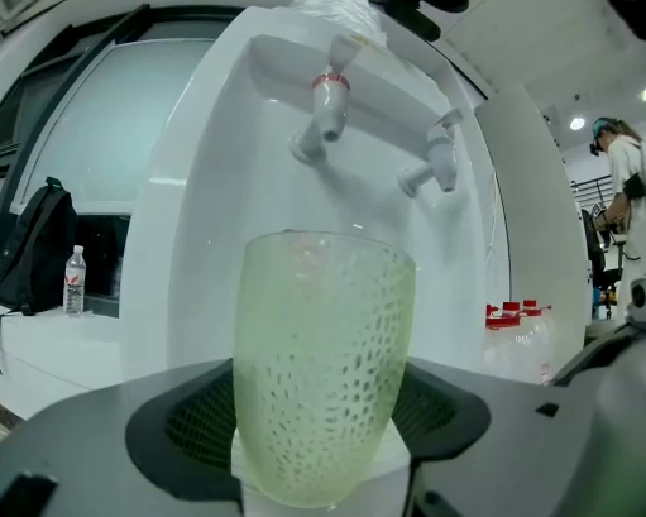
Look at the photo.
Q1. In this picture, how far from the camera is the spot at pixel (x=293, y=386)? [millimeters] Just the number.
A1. 67

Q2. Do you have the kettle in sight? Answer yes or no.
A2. no

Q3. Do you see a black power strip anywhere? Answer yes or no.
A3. no

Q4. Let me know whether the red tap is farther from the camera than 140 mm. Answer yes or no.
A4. no

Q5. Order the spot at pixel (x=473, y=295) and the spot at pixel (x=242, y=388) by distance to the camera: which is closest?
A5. spot at pixel (x=242, y=388)

